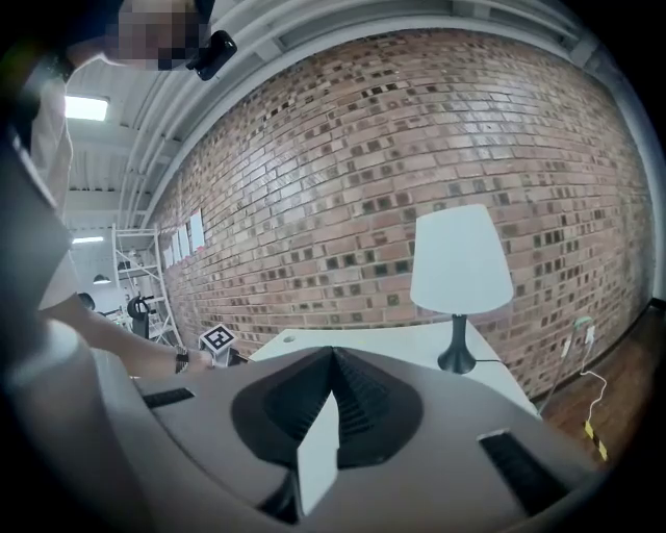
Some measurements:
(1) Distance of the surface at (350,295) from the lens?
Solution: It's roughly 24.1 in from the lens.
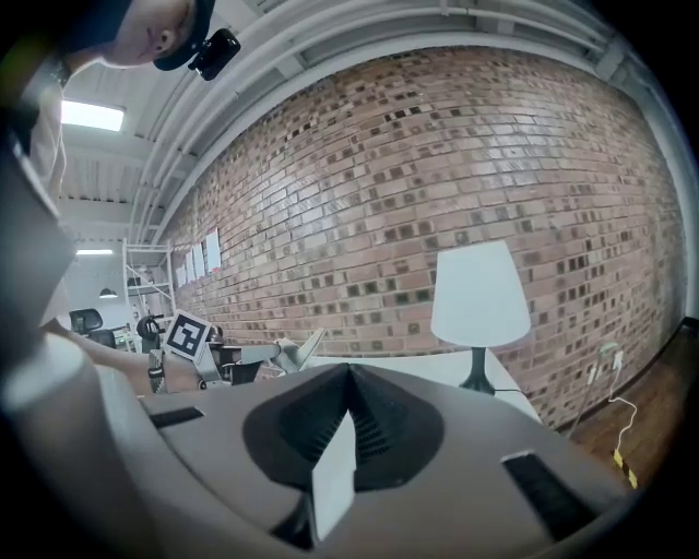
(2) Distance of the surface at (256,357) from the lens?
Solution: It's roughly 9.1 in from the lens.
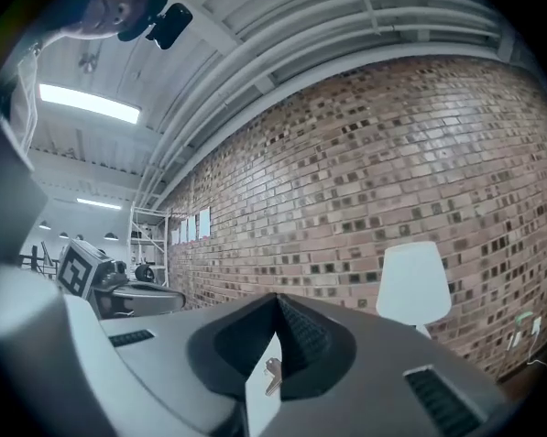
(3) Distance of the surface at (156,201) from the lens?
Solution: It's roughly 117.6 in from the lens.
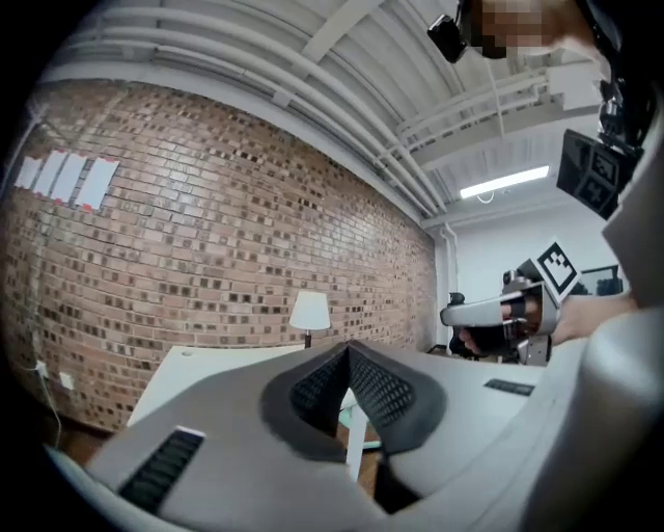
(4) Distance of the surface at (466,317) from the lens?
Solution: It's roughly 6.4 in from the lens.
